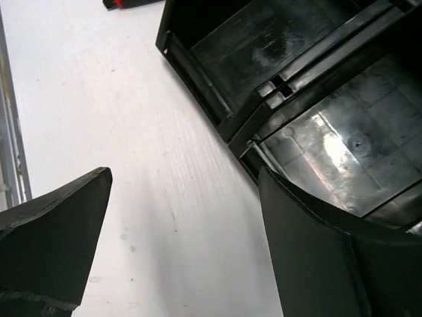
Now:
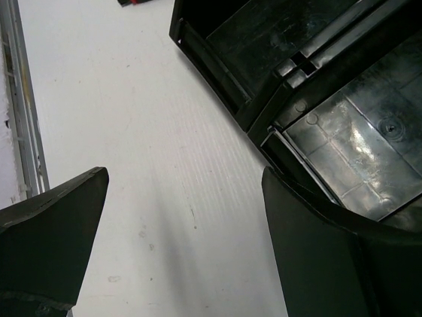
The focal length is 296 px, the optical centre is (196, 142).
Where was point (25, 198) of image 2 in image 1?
[4, 198]
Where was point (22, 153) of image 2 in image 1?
[1, 153]
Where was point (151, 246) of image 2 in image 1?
[132, 248]
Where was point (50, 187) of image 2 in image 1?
[32, 186]
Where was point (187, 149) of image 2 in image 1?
[170, 155]
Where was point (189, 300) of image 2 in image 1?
[168, 299]
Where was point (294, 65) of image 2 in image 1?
[273, 87]
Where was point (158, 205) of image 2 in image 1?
[140, 208]
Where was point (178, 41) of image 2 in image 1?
[164, 51]
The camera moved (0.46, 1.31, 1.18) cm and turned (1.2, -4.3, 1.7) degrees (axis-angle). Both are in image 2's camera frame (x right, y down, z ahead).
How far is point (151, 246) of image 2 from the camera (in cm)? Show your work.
Same point in image 1: (132, 248)
Lens distortion: small
With the camera's turn undone = (132, 248) rotated by (-1.2, 4.3, -1.7) degrees = (158, 255)
Disparity in y = 255 − 246 = 9 px, too small to triangulate
Depth by eye ≈ 27.8 cm
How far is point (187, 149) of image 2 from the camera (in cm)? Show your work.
Same point in image 1: (170, 155)
Lens distortion: small
With the camera's turn undone = (170, 155) rotated by (-1.2, 4.3, -1.7) degrees = (193, 162)
Disparity in y = 162 − 149 = 13 px
Pixels from centre = 162 − 142 = 20 px
Depth = (focal length × move down − pixels from centre × move ahead) / disparity = (296 × 1.31 − 20 × 1.18) / 13 = (387.76 − 23.6) / 13 = 364.16 / 13 = 28.0 cm
